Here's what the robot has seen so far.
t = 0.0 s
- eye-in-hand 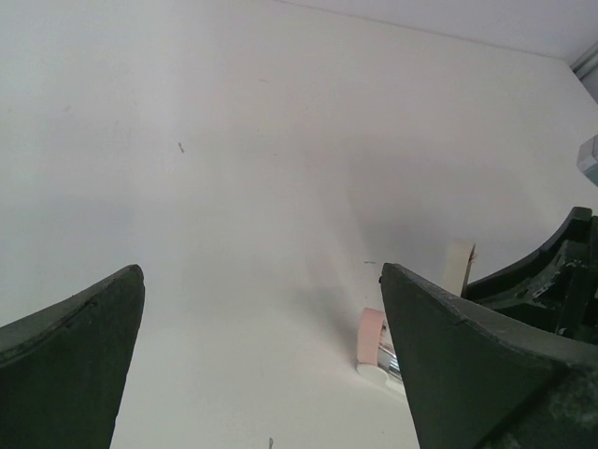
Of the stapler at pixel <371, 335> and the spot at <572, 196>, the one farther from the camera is the spot at <572, 196>.
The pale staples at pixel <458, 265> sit 293 mm from the camera.
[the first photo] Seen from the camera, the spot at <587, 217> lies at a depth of 266 mm.
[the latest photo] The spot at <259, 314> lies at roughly 330 mm from the camera.
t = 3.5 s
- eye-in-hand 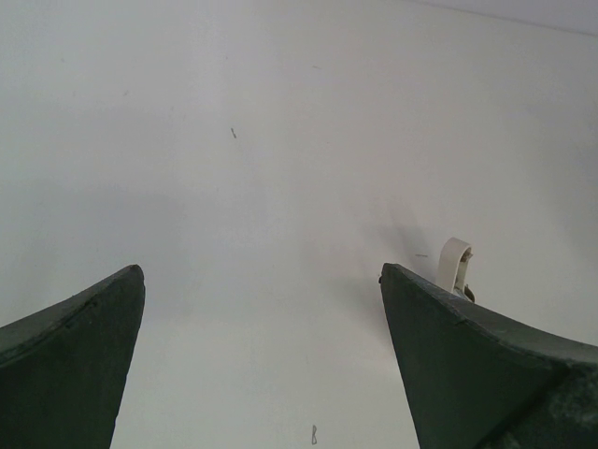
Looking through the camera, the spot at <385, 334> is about 338 mm away.
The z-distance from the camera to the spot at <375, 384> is 315 mm.
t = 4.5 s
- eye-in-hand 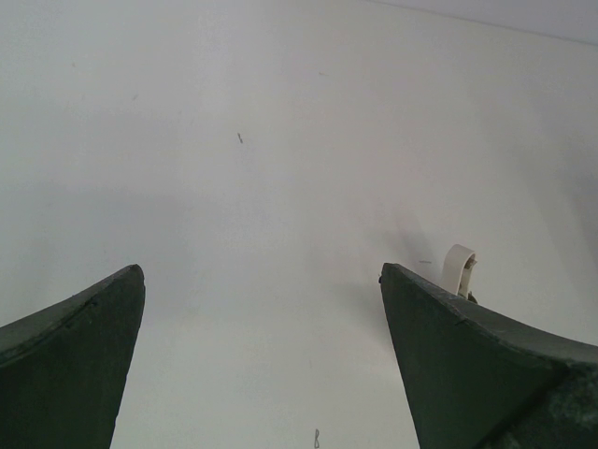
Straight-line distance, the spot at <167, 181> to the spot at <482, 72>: 472 mm.
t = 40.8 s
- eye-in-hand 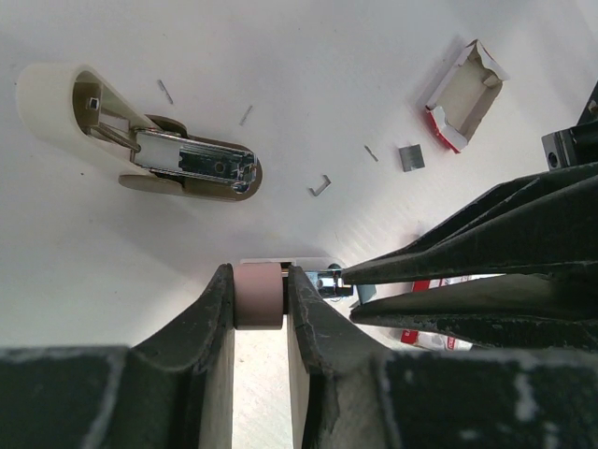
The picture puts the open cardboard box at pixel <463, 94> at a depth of 288 mm.
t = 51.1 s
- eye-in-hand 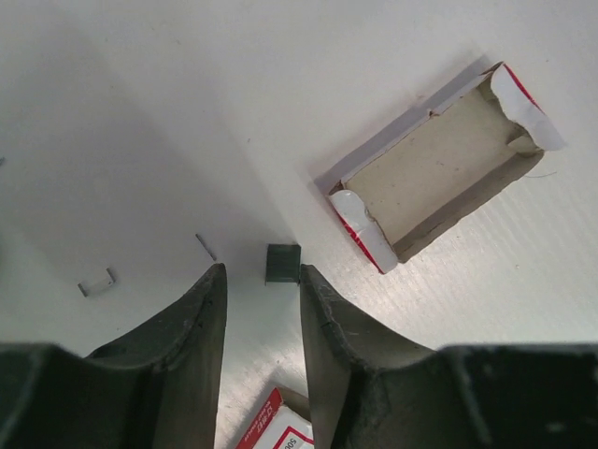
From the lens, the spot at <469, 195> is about 157 mm away.
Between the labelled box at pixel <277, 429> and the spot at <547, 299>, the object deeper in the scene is the spot at <547, 299>.
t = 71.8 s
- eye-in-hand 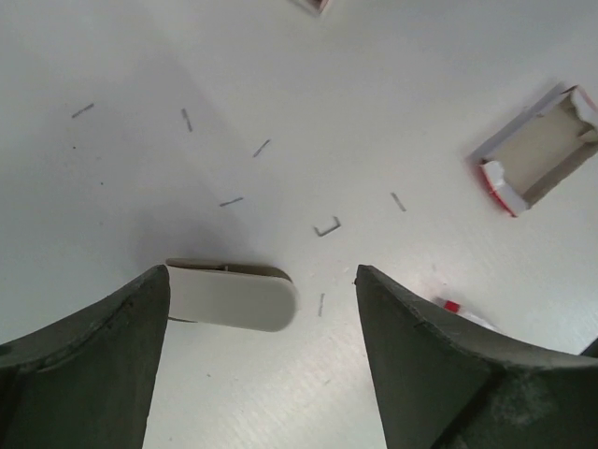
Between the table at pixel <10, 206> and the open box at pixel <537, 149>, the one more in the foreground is the table.
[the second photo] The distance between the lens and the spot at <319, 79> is 470 mm.
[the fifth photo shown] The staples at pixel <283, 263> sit 153 mm from the camera.
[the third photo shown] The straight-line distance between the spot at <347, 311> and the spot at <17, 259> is 260 mm.
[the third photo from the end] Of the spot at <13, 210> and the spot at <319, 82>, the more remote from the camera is the spot at <319, 82>.
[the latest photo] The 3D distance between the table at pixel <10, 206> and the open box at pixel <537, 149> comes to 286 mm.
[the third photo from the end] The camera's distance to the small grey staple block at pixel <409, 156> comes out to 258 mm.
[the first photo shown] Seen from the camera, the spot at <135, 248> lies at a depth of 320 mm.
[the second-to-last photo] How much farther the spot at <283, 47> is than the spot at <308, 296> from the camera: 35 mm.
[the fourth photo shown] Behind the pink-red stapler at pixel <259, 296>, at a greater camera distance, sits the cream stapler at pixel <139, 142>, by 32 mm.
